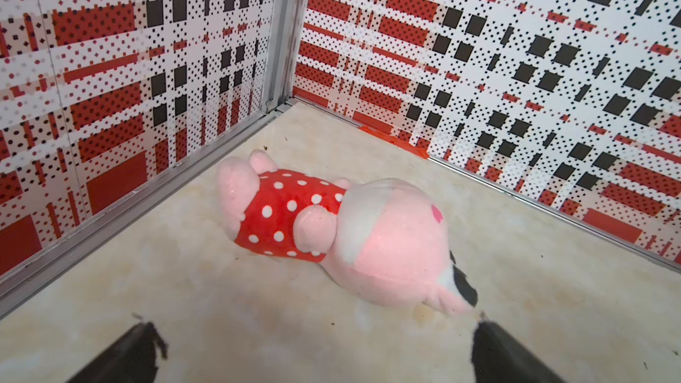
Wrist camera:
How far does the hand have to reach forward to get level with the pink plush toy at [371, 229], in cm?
12.0 cm.
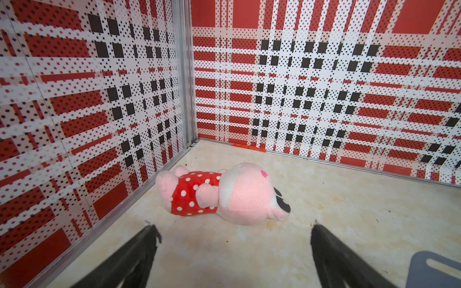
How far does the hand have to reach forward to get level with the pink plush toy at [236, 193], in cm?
11.2 cm.
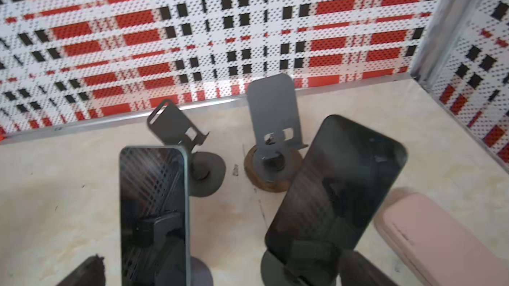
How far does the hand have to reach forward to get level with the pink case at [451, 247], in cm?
11.8 cm.
